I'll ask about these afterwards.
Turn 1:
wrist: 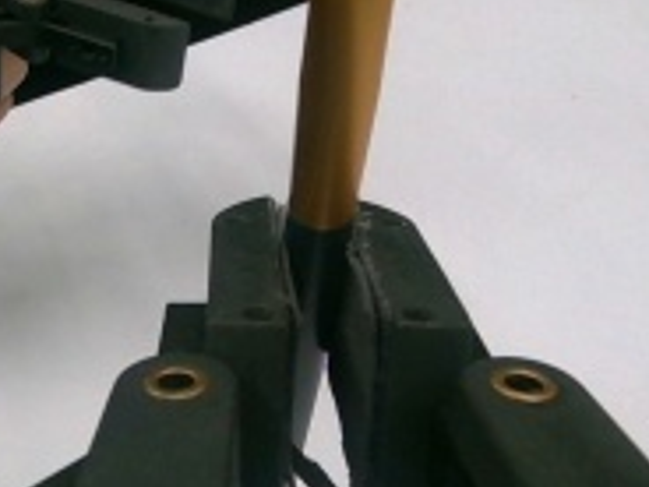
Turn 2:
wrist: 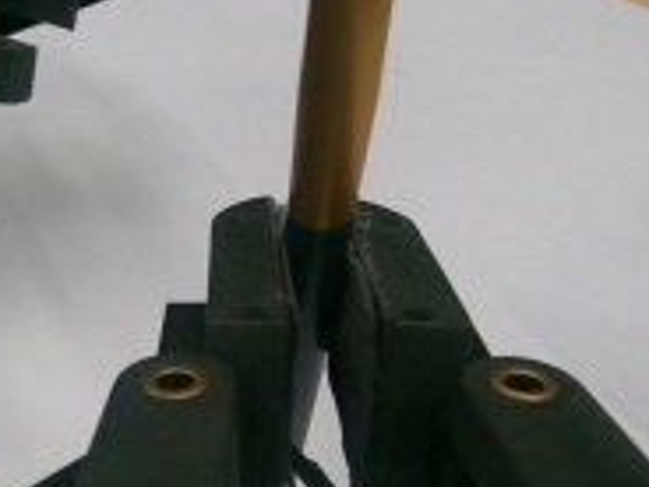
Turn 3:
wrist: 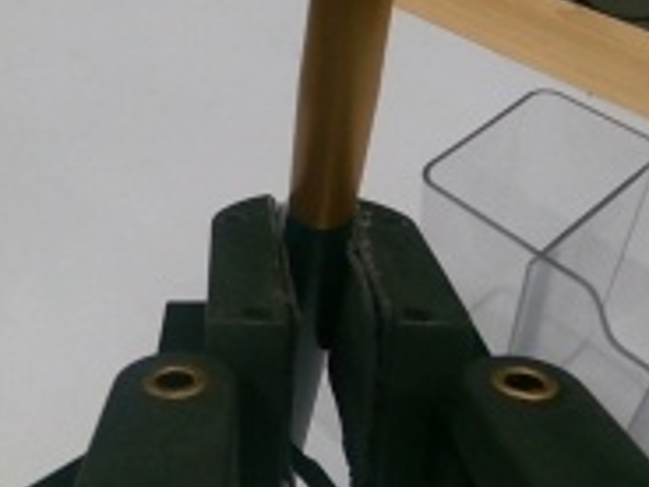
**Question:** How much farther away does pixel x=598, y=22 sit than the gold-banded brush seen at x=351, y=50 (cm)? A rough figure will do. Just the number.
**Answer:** 41

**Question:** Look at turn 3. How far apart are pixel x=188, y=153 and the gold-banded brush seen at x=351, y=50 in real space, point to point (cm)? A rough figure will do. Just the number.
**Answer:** 33

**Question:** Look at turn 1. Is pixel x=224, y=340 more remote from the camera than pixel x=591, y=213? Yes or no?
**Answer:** No

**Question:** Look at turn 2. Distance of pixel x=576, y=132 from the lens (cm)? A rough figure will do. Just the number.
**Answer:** 40

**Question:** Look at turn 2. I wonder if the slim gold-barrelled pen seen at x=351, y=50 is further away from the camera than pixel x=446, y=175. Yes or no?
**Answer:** No

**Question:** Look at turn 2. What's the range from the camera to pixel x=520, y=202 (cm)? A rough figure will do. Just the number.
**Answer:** 37

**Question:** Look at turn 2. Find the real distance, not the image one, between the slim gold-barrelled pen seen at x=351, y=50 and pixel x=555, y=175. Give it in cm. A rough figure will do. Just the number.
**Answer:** 32

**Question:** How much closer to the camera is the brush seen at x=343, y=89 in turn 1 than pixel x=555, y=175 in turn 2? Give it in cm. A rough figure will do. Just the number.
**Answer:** 30

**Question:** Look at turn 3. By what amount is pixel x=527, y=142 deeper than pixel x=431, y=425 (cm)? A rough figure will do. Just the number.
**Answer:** 18

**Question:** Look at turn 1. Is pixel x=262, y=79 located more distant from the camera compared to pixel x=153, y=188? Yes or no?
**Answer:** Yes

